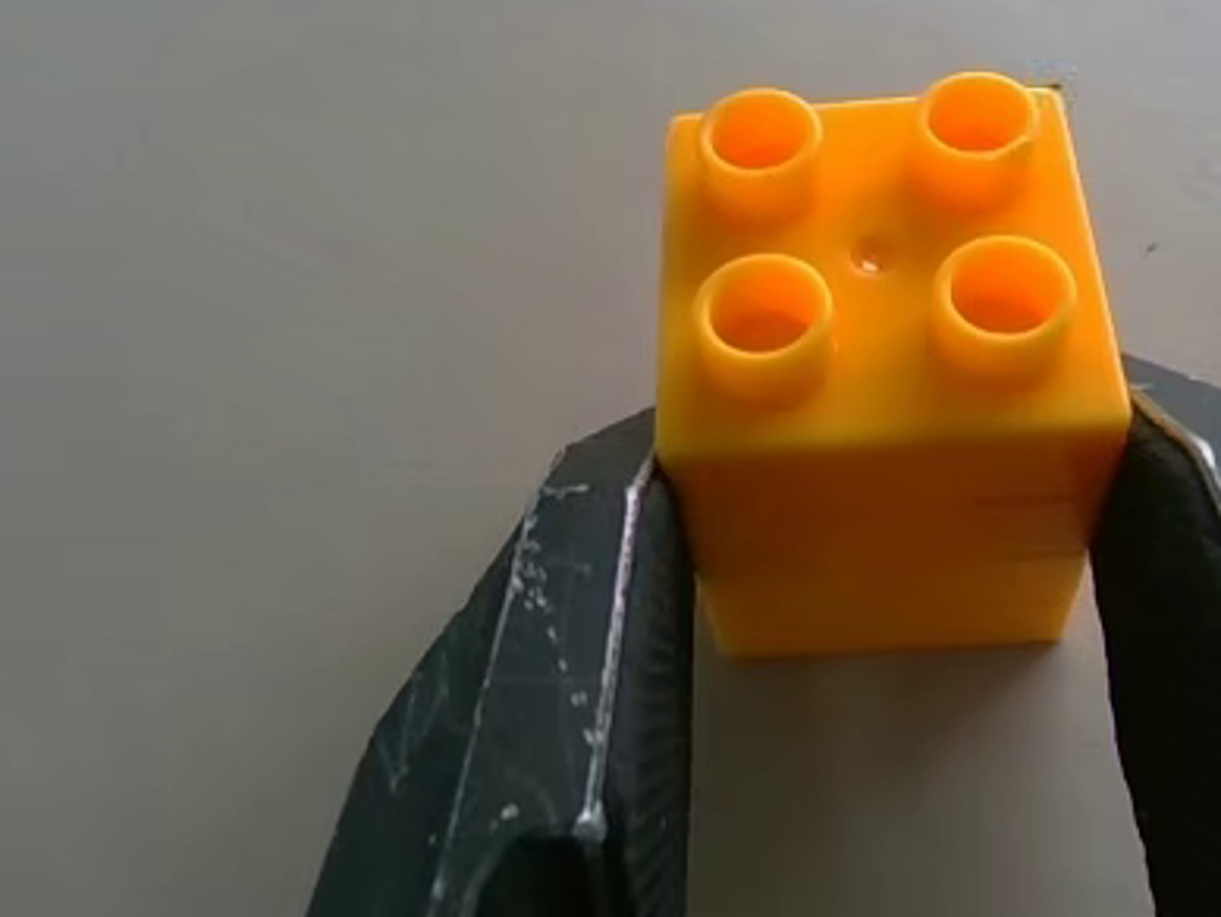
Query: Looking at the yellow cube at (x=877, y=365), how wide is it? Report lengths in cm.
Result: 3.1 cm
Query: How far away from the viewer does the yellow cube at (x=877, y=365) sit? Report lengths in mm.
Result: 85 mm
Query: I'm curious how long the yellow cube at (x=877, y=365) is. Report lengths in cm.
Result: 4.4 cm
